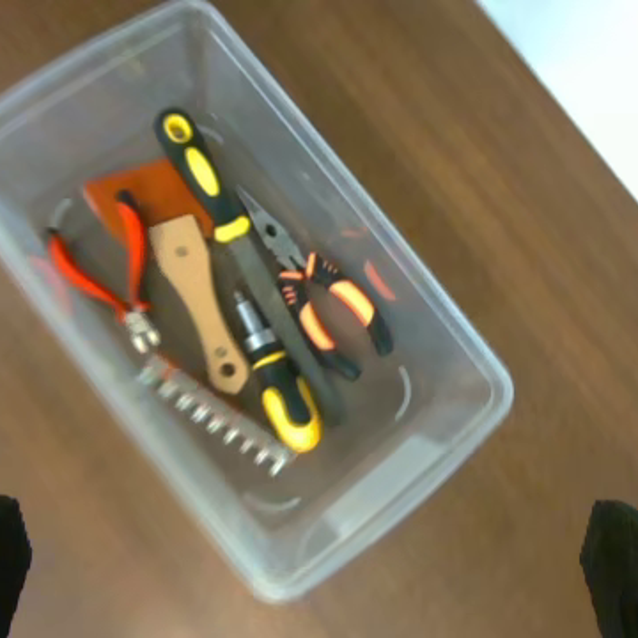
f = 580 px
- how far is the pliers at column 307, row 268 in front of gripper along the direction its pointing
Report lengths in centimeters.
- 32.3 centimeters
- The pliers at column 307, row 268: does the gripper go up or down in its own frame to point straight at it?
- down
